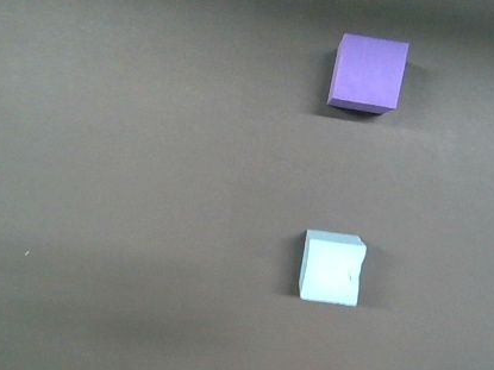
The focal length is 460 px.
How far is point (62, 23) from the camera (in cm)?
49.6
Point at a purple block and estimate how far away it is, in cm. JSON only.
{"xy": [367, 77], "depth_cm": 43.0}
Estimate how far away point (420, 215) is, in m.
0.50
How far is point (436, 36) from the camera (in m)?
0.47
